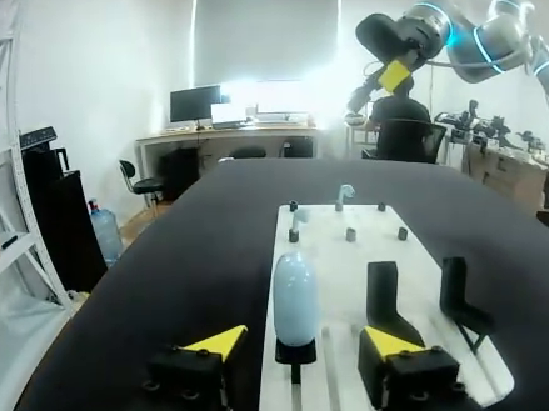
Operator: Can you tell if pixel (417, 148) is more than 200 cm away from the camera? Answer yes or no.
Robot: No.
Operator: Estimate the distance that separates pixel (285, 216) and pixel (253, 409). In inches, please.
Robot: 9.6 in.
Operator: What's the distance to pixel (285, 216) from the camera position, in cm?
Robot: 33.1 cm.
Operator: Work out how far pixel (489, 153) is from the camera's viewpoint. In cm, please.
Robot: 148.4 cm.
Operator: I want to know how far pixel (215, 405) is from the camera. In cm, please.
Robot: 6.1 cm.
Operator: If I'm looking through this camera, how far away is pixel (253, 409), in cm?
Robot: 10.8 cm.
